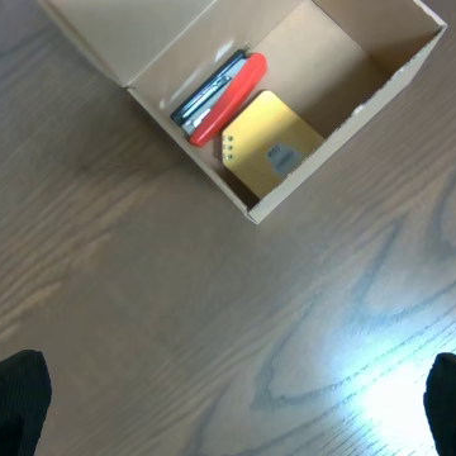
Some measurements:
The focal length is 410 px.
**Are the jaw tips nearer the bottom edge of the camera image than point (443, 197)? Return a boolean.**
True.

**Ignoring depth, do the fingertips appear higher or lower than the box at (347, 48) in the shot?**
Lower.

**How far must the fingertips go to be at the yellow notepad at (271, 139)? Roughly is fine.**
Around 31 centimeters.

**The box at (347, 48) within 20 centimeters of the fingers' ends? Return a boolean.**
False

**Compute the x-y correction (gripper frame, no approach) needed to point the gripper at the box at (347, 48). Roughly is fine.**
11 centimeters to the right, 5 centimeters up.

